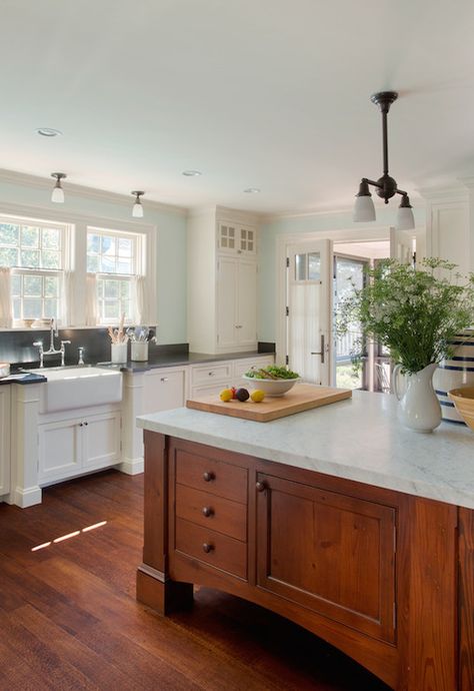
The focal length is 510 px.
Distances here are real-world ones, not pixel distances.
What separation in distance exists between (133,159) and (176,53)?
1.60 meters

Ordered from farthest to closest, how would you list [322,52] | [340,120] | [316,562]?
[340,120] → [322,52] → [316,562]

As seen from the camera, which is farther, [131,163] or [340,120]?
[131,163]

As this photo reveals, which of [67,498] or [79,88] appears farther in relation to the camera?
[67,498]

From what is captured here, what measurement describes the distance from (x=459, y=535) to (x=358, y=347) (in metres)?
0.85

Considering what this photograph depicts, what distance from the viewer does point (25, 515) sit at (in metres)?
3.42

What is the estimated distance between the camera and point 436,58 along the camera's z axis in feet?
7.46

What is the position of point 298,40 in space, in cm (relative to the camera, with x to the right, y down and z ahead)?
(26, -129, 214)

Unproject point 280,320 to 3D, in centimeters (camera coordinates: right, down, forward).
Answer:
(50, -28, 583)

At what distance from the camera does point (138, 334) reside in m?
5.17

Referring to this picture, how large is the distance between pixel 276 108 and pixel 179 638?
268 cm

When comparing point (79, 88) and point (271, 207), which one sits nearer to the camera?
point (79, 88)

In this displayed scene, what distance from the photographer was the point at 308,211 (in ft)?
18.3

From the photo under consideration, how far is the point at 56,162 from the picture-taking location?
12.7 feet

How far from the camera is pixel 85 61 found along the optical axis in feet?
7.66

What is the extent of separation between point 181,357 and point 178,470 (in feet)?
10.4

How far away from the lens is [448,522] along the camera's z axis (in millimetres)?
1455

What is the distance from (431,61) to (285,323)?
144 inches

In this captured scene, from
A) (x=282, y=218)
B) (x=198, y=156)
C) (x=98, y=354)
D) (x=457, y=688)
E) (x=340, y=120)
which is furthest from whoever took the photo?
(x=282, y=218)

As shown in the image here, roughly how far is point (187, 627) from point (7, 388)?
221 cm

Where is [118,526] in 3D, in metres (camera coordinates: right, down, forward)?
(-0.75, 1.14, 3.21)

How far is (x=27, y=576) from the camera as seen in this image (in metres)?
2.58

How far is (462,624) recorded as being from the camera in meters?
1.44
